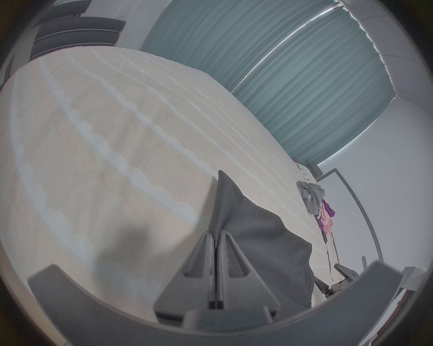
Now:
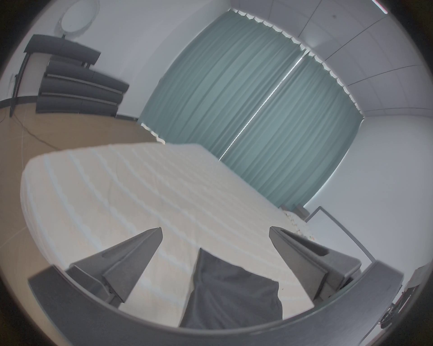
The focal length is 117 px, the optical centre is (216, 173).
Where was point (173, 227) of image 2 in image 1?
[120, 98]
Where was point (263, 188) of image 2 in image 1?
[277, 135]
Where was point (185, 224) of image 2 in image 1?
[146, 102]
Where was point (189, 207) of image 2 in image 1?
[165, 93]
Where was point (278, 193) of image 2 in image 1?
[293, 143]
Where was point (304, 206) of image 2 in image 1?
[318, 165]
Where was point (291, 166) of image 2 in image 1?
[312, 116]
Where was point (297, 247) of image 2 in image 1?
on the gripper
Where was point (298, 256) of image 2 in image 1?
on the gripper
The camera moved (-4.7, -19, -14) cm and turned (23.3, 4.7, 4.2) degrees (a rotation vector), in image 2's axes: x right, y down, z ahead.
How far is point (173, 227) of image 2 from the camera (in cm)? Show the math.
Match in image 1: (120, 98)
Lens distortion: too large to triangulate
Estimated depth ≈ 28.5 cm
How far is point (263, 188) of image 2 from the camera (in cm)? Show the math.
Match in image 1: (277, 135)
Lens distortion: too large to triangulate
Estimated depth ≈ 175.9 cm
